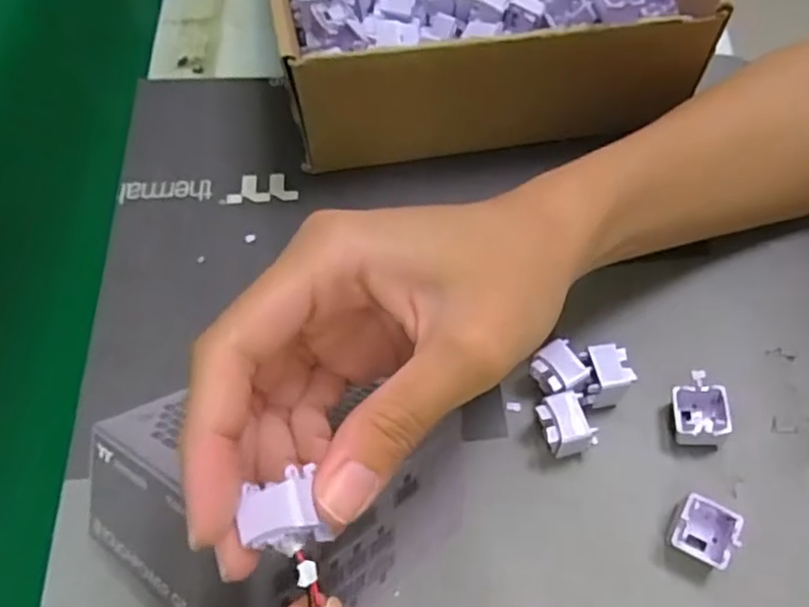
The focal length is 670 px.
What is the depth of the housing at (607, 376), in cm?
27.1
